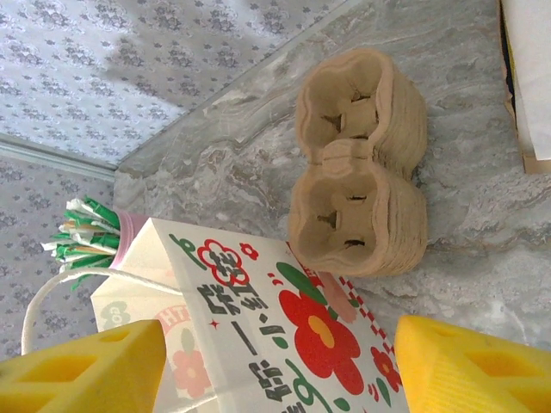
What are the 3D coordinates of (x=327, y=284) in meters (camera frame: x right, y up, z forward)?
(0.059, -0.089, 0.386)

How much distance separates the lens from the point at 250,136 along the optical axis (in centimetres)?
60.7

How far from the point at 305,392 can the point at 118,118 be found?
745 millimetres

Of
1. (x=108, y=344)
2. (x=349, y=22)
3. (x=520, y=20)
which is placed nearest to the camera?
(x=108, y=344)

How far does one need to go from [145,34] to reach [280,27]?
232mm

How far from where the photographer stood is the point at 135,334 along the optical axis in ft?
0.263

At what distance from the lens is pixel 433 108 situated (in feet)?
1.325

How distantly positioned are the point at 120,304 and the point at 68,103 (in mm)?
589

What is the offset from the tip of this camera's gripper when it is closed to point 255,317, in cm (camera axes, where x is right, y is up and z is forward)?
(-1.7, -4.8, 15.8)

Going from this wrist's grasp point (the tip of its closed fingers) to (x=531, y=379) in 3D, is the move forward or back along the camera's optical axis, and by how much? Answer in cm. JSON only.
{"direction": "back", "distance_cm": 3.3}

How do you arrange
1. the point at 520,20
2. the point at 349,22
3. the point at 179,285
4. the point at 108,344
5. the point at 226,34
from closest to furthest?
the point at 108,344, the point at 179,285, the point at 520,20, the point at 349,22, the point at 226,34

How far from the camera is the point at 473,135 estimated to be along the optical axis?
0.369m

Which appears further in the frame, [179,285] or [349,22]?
[349,22]

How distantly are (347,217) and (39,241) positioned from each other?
0.795m

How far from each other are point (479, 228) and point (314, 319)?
20.0cm

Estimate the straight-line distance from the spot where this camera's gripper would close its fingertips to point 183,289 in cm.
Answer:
14.6

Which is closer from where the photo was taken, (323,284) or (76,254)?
(323,284)

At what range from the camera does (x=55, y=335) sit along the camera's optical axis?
30.46 inches

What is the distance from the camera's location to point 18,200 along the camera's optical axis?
2.610 feet

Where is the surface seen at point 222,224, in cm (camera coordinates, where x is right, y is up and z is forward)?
(-9.8, -3.1, 61.2)

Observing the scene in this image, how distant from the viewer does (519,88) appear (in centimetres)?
31.2

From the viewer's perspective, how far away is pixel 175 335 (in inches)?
12.98

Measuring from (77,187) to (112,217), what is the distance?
48.1 centimetres

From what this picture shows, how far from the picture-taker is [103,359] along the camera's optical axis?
2.70 inches

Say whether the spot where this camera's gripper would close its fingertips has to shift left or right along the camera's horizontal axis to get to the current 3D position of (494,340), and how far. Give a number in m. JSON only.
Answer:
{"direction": "right", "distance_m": 0.047}

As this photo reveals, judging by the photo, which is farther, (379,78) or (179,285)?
(379,78)

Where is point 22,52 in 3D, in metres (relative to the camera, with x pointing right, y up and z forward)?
(-0.438, 0.266, 0.575)
